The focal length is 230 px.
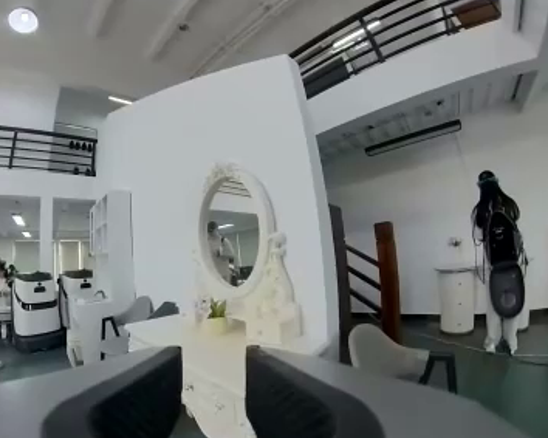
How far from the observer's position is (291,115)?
1.029 metres

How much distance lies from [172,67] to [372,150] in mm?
5128

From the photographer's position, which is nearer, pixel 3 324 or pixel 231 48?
pixel 3 324

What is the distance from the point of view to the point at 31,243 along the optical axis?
10.036 ft

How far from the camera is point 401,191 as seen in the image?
3168 millimetres

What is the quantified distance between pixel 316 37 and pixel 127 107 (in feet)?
8.838

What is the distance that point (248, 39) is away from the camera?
468.2cm

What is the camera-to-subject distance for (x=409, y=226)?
3.094 m

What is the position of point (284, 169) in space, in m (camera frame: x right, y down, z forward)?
(0.047, -0.216, 1.037)

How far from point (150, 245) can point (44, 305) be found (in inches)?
81.94

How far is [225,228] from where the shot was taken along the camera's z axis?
4.112 feet

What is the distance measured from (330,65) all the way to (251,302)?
3102mm

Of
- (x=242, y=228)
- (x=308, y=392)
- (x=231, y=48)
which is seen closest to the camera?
(x=308, y=392)

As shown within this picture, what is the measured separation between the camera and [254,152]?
1138mm

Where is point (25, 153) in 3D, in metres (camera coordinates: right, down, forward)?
(-4.125, -1.250, 2.537)

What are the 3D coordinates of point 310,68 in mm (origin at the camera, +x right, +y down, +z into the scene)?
(557, -1990, 2947)

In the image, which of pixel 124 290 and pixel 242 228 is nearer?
pixel 242 228

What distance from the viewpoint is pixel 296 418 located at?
0.068 metres

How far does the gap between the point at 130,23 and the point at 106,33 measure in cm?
57.4

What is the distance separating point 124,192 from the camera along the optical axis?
2.112 m

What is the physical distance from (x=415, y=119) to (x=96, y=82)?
5809 mm

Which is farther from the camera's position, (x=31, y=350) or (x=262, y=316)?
(x=31, y=350)

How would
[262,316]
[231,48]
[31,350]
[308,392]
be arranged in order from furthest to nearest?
[231,48] → [31,350] → [262,316] → [308,392]
